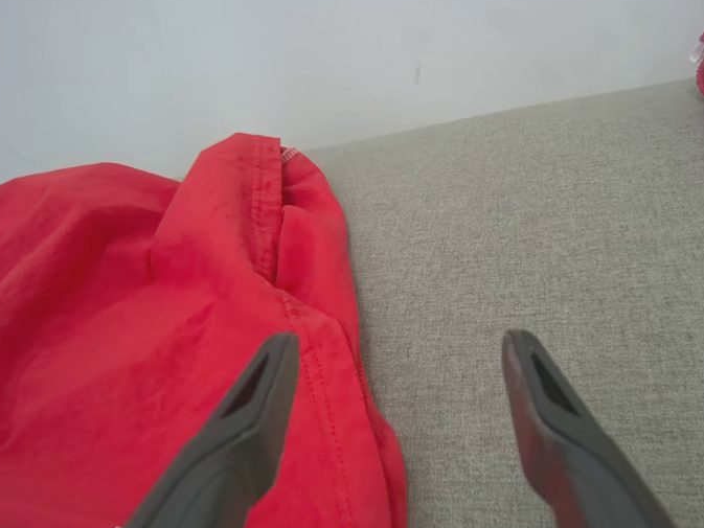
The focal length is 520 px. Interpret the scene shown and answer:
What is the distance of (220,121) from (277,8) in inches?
5.95

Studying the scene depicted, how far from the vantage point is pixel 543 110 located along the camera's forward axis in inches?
13.40

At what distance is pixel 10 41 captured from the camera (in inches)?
24.77

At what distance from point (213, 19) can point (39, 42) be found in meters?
0.223

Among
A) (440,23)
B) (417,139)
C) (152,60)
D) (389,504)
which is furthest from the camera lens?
(152,60)

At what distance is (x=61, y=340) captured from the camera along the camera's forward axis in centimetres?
25.4

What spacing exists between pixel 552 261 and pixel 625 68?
1.168 feet

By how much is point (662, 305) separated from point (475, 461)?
90mm

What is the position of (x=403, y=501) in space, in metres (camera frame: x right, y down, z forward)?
(0.015, 0.072, 0.151)

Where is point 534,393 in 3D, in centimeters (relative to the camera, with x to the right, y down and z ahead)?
(3.2, 2.3, 8.5)

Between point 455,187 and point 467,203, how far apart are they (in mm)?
21

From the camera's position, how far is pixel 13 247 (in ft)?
0.941

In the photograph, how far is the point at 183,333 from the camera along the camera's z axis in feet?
0.744

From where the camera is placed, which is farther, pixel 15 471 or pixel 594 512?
pixel 15 471

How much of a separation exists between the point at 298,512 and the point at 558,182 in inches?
7.76

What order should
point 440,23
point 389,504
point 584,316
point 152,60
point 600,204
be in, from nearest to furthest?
point 389,504 → point 584,316 → point 600,204 → point 440,23 → point 152,60

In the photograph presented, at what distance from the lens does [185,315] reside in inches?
9.23

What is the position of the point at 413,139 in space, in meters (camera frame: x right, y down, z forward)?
(0.045, -0.090, 0.372)

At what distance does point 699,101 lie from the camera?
0.282 metres

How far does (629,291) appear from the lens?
0.600ft

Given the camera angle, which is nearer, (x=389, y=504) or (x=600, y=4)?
(x=389, y=504)

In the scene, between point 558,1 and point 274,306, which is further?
point 558,1

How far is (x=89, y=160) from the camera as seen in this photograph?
0.705m
